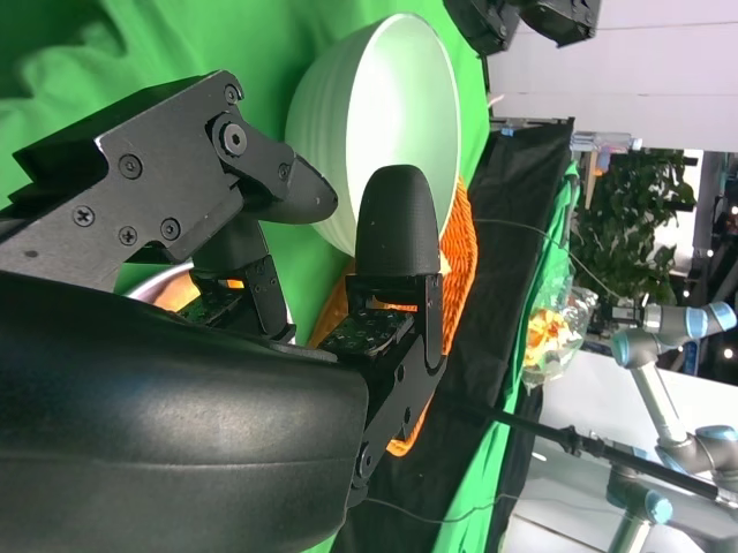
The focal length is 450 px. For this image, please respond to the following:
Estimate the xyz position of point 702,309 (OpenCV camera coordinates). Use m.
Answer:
(0.837, 0.086, 1.133)

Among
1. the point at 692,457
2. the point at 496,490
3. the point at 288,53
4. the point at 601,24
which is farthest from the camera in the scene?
the point at 601,24

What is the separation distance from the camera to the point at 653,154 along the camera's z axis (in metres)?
4.24

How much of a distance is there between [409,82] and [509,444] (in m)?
1.00

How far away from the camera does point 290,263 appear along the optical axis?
38.6 centimetres

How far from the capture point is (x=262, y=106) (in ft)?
1.09

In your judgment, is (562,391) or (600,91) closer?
(562,391)

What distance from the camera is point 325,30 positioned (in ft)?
1.25

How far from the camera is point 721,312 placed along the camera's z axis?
3.733 feet

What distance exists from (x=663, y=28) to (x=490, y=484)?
237.1cm

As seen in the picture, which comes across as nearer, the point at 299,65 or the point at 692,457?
the point at 299,65

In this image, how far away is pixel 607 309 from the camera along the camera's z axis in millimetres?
1181

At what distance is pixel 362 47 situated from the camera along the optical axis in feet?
0.95

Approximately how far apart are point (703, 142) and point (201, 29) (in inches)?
119.57

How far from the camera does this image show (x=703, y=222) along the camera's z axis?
4531mm

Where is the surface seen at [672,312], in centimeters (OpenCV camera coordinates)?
(75.8, 9.5, 113.0)

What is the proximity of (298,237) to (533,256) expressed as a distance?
82.9 centimetres
